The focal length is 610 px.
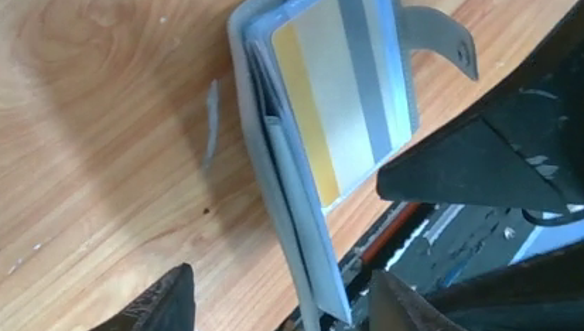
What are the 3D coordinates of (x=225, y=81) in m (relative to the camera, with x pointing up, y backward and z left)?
(0.030, -0.223, 0.024)

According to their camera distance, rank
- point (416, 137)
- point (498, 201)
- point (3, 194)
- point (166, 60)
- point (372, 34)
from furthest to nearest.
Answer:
point (416, 137) → point (372, 34) → point (498, 201) → point (166, 60) → point (3, 194)

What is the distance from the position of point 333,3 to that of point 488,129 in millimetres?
75

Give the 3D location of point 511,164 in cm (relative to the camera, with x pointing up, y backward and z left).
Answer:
(0.0, -21.3, -7.6)

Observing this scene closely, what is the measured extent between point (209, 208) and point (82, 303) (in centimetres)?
5.8

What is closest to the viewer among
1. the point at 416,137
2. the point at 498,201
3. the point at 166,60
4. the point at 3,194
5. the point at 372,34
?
the point at 3,194

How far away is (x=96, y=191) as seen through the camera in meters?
0.198

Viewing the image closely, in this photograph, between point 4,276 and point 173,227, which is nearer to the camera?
point 4,276

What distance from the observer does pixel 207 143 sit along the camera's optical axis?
225mm

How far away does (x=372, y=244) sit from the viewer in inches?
12.98

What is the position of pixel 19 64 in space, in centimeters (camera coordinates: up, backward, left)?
(2.8, -17.1, 7.6)

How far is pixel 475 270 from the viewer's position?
41.6cm

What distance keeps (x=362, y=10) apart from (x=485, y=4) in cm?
11.8

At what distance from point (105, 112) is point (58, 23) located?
0.031m

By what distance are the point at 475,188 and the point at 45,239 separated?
0.488 ft

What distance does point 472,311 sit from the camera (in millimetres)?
153

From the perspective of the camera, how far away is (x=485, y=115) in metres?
0.202

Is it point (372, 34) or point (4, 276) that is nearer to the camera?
point (4, 276)

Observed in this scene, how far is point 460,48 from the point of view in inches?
10.38

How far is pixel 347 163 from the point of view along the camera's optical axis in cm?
26.8

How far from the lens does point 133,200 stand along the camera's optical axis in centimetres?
21.0

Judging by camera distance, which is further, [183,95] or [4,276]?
[183,95]
